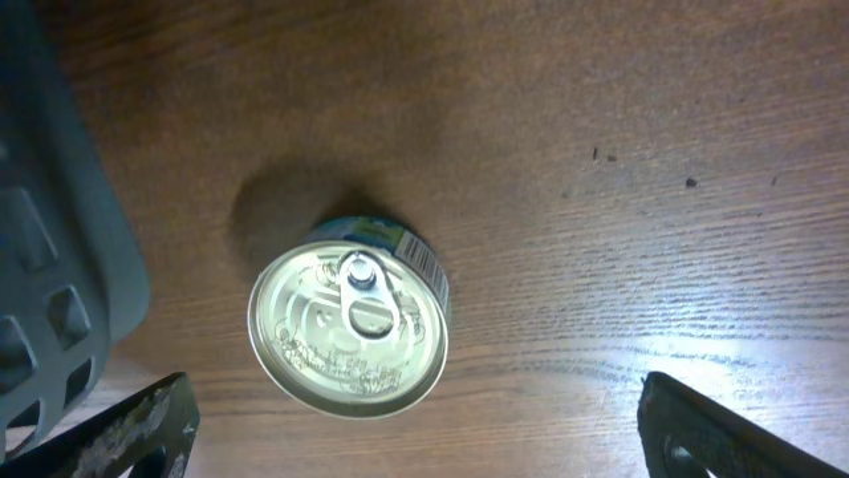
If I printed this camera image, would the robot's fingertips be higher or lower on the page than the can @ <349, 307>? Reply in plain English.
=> The robot's fingertips are lower in the camera image.
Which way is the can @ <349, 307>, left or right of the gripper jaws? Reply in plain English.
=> It's left for the can @ <349, 307>.
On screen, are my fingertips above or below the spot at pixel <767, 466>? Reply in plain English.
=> In the photo, the fingertips are above the spot at pixel <767, 466>.
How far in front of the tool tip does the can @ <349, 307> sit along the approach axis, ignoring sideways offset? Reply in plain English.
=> 61 millimeters.
